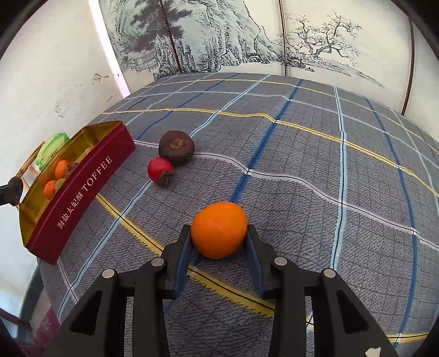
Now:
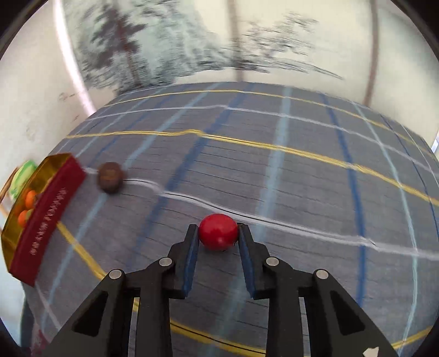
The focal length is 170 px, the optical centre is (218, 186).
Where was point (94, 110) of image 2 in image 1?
[130, 92]
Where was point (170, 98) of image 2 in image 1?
[222, 83]
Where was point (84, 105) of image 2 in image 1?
[119, 87]
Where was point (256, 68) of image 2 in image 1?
[303, 66]
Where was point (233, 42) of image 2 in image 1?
[281, 38]
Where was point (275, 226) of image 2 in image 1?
[354, 209]
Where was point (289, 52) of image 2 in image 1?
[335, 54]
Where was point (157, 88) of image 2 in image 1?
[202, 74]
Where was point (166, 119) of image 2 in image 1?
[225, 101]
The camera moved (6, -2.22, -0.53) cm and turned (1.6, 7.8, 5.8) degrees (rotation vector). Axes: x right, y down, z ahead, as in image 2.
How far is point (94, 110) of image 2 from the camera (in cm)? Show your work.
In image 1: (130, 92)
Lens distortion: too large to triangulate
Estimated depth: about 83.9 cm
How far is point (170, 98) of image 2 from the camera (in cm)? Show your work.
In image 1: (222, 83)
Lens distortion: too large to triangulate
Estimated depth: about 40.5 cm
